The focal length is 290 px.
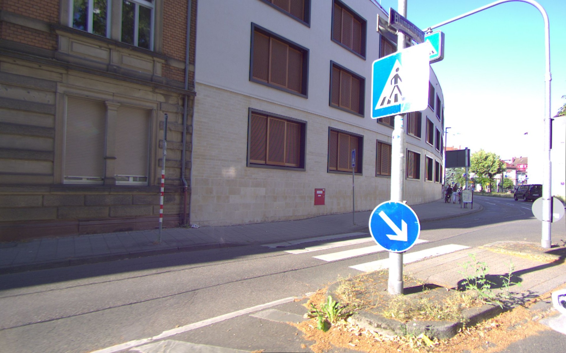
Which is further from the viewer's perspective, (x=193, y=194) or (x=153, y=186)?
(x=193, y=194)

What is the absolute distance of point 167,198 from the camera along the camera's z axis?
28.7ft

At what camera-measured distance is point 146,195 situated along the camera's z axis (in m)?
8.35

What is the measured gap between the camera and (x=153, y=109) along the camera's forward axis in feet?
27.9

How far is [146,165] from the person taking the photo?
857 centimetres

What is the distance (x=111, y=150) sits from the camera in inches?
310

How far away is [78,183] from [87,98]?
218 centimetres

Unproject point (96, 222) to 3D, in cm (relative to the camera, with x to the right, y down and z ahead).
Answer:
(-493, 111, 759)

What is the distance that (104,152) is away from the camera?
776cm

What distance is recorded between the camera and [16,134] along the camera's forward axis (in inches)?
262

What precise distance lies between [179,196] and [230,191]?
1820mm

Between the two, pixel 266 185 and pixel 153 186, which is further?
pixel 266 185

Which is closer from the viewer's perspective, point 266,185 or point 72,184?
point 72,184

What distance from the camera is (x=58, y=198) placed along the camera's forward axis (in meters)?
7.15

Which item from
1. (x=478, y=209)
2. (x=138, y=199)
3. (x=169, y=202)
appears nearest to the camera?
(x=138, y=199)

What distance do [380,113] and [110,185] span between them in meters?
7.22

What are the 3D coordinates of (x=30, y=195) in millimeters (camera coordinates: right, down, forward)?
(-5974, 377, 6816)

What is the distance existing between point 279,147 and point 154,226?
5527mm

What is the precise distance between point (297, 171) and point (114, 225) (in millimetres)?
6954

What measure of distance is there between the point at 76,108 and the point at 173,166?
110 inches

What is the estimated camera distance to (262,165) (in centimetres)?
1100

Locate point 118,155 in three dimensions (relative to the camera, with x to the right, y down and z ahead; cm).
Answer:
(-467, -63, 816)

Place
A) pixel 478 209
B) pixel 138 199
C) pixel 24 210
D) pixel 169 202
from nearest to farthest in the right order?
pixel 24 210 < pixel 138 199 < pixel 169 202 < pixel 478 209
